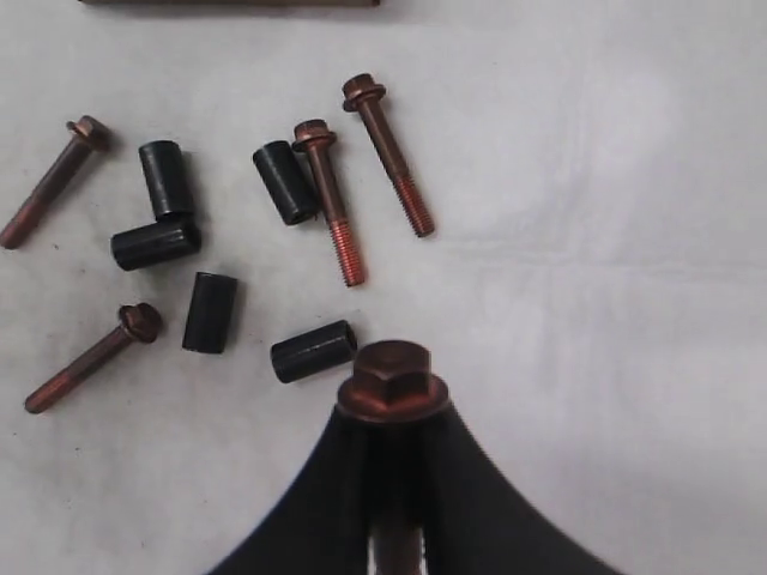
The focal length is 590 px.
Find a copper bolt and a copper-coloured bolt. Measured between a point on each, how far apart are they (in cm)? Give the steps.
Copper bolt: pixel (315, 140), depth ≈ 25.5 cm
Copper-coloured bolt: pixel (139, 320), depth ≈ 26.0 cm
Gap across the image ≈ 11.0 cm
Depth gap = 26.0 − 25.5 = 0.5 cm
Distance = √(gap across the image² + depth gap²) = √(11.0² + 0.5²) = 11.0 cm
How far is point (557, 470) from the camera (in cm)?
24.3
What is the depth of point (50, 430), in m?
0.277
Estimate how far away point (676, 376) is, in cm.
23.9
